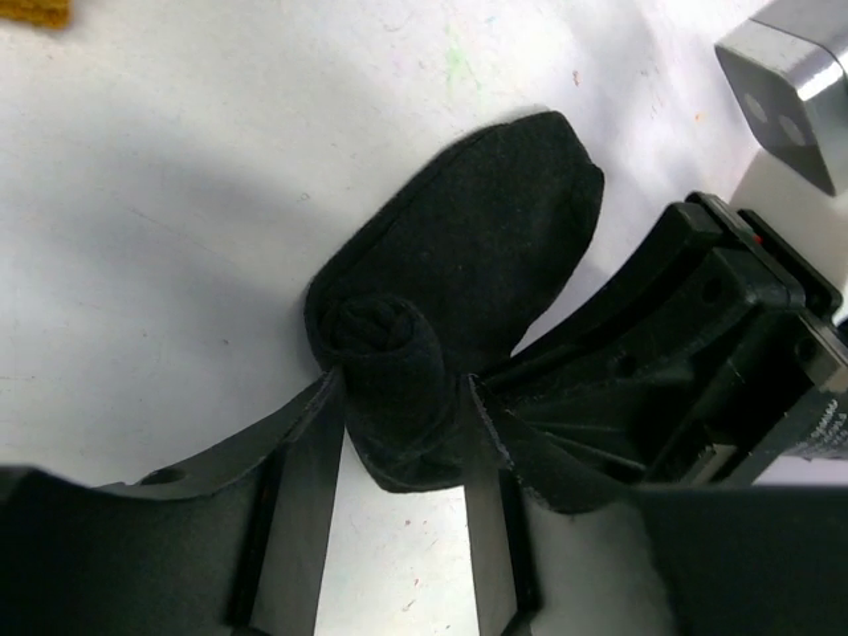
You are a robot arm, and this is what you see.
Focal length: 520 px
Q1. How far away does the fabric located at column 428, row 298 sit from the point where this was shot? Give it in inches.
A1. About 7.4 in.

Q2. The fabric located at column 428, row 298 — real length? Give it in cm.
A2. About 13.3 cm.

